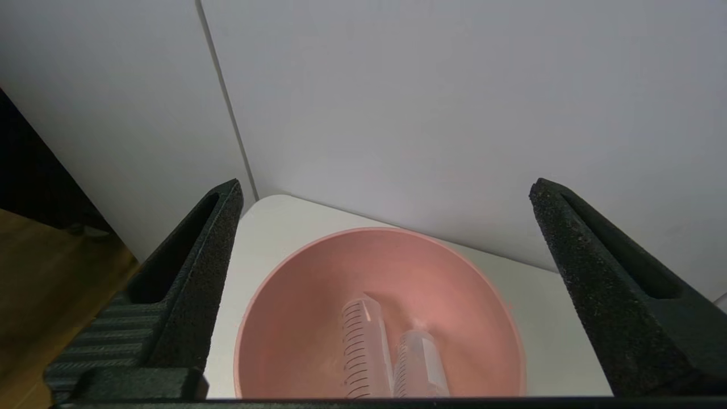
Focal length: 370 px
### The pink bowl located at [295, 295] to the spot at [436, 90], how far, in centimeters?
Around 16.2 centimeters.

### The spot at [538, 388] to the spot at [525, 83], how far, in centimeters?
Around 20.1 centimeters.

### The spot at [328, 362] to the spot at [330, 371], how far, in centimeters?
Around 0.6 centimeters.

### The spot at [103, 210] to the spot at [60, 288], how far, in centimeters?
Around 84.6 centimeters.

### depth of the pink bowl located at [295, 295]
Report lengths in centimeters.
Around 24.0 centimeters.

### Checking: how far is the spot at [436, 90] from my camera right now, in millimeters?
Around 238 millimeters.

